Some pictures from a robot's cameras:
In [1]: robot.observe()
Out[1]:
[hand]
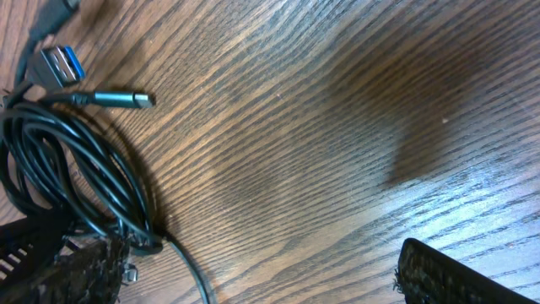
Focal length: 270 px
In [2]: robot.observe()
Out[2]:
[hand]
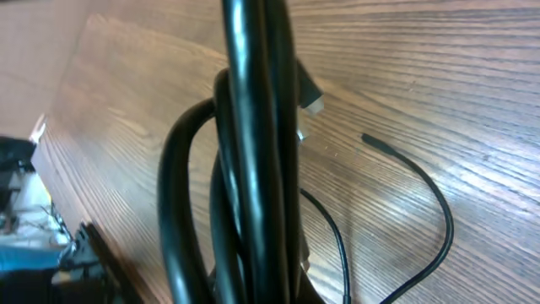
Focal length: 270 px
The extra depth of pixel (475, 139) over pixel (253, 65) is 0.147 m.
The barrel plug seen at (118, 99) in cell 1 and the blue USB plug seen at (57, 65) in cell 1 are 0.036 m apart.
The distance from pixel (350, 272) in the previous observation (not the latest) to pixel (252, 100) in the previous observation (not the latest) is 0.102 m.
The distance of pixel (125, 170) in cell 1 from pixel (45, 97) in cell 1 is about 0.067 m.
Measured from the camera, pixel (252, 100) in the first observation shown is 0.123 m away.
